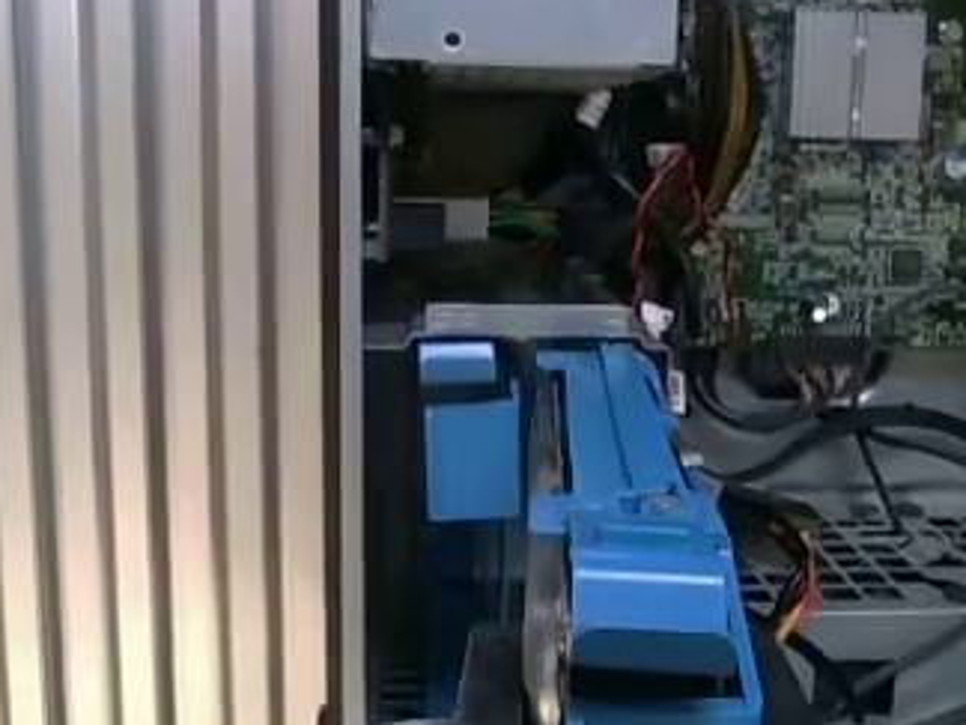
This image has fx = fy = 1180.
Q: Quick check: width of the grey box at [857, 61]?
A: 4.4 cm
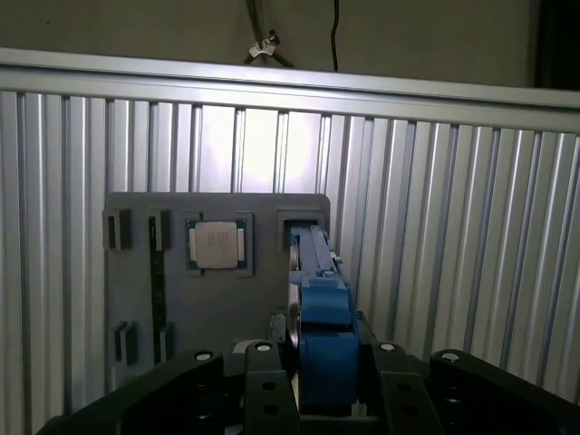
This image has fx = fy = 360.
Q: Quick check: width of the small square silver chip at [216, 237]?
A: 3.8 cm
